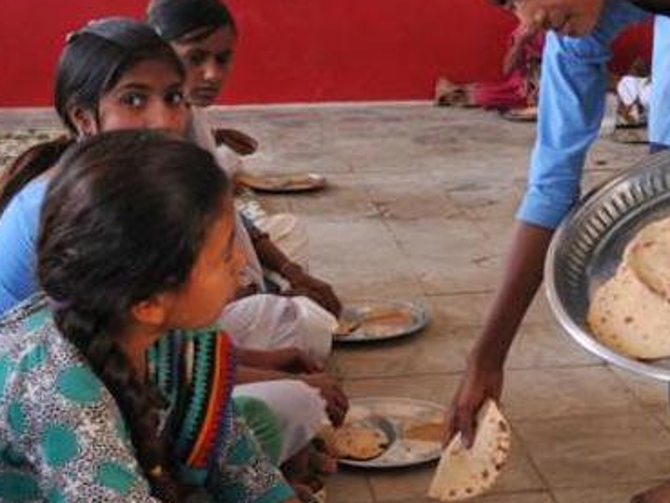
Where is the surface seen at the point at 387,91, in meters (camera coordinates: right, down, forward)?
(0.31, -0.93, 7.19)

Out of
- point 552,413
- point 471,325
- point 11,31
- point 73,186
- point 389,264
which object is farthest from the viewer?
point 11,31

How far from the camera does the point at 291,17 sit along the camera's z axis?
701cm

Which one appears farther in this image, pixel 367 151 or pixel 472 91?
pixel 472 91

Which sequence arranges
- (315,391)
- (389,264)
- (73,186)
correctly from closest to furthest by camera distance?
(73,186)
(315,391)
(389,264)

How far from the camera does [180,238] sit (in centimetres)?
138

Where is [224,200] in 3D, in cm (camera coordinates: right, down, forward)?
(-13, -6, 143)

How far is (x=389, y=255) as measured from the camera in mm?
4075

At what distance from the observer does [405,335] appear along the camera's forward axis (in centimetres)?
323

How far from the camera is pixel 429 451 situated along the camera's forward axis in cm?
250

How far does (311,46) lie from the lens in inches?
278

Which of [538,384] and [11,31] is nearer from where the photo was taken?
[538,384]

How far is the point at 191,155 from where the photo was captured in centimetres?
142

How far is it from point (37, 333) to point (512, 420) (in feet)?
5.04

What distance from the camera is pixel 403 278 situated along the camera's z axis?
3812 mm

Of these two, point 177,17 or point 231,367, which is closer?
point 231,367

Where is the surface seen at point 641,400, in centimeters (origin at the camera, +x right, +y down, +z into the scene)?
(69, 34, 278)

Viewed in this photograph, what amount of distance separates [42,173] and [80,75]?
20 cm

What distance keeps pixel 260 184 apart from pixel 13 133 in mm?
1743

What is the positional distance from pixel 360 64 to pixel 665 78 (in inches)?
206

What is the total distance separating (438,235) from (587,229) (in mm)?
2456

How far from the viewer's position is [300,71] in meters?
7.11

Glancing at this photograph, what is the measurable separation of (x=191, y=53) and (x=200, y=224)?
1659 mm
